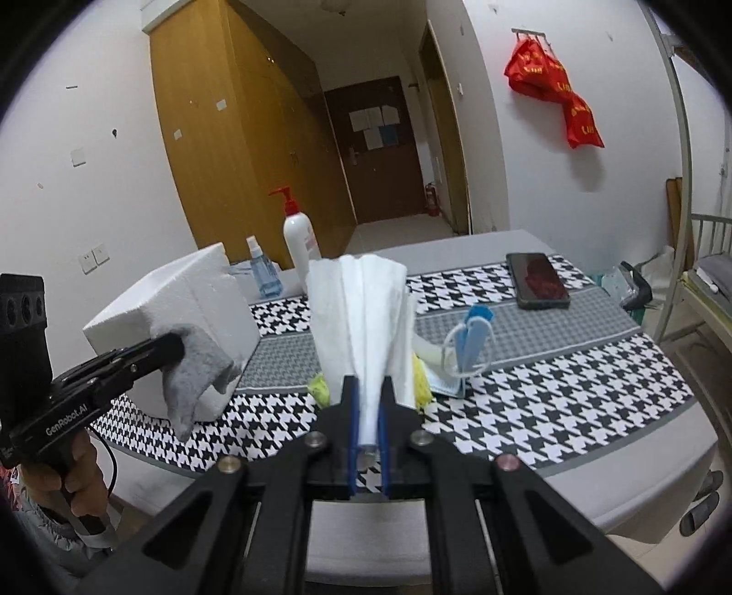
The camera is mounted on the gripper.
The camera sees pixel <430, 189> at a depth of eleven feet.
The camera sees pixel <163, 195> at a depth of four feet.
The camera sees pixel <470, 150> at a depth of five feet.
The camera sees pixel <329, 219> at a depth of nine feet.
